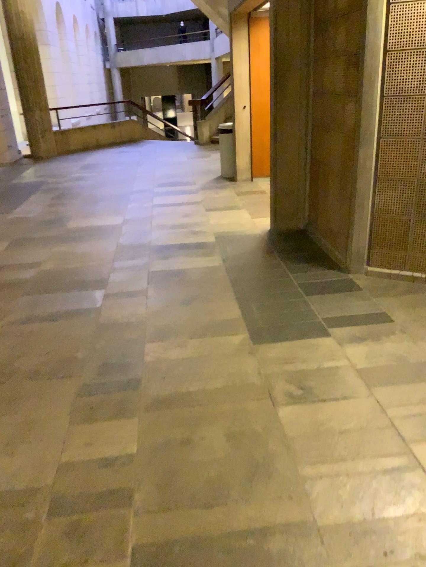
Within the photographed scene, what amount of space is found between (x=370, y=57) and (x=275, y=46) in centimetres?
140

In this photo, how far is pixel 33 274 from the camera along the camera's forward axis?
376 centimetres

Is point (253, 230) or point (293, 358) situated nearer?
point (293, 358)

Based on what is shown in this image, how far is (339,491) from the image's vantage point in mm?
1657

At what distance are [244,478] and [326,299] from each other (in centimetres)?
161

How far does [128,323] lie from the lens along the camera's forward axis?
2.91 meters

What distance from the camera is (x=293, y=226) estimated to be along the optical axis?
4426mm

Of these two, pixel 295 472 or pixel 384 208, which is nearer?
pixel 295 472

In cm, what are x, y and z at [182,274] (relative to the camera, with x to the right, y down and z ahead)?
(-23, -2, 360)

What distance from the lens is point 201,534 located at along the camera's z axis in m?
1.53

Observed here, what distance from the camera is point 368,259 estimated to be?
3348mm

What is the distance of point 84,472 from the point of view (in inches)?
71.1

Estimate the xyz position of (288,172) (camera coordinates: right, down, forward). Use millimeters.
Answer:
(687, -942, 4254)

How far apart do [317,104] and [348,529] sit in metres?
3.21

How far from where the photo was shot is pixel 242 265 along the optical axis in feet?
12.2

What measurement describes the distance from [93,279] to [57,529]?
2.22 meters

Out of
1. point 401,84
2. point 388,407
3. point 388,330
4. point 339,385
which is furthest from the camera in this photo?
point 401,84

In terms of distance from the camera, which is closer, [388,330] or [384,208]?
[388,330]

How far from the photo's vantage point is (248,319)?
2887 mm

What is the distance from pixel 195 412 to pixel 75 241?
111 inches

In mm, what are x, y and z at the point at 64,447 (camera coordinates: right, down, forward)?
(-605, 698, 1938)

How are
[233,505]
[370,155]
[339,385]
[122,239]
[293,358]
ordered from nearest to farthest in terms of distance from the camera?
[233,505] < [339,385] < [293,358] < [370,155] < [122,239]

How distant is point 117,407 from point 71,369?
455mm
